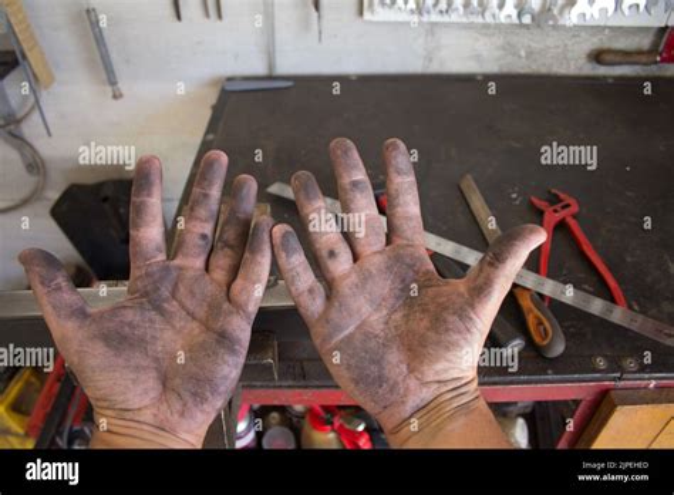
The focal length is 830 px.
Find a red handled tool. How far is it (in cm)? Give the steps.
Pixel: (578, 236)
Edge pixels: (533, 197), (623, 306)
Size in pixels = √((623 - 533)² + (306 - 197)²) = 141 px
Physical size ≈ 18.4 cm
Depth = focal length × physical size / size in pixels = 830 × 18.4 / 141 = 108.3 cm
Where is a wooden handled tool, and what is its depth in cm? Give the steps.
Pixel: (523, 296)
Edge pixels: (462, 177), (558, 354)
Size in pixels = √((558 - 462)² + (354 - 177)²) = 201 px
Physical size ≈ 23.1 cm
Depth = focal length × physical size / size in pixels = 830 × 23.1 / 201 = 95.4 cm
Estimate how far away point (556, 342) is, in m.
0.927
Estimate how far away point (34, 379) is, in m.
1.345
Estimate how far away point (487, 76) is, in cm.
133.3
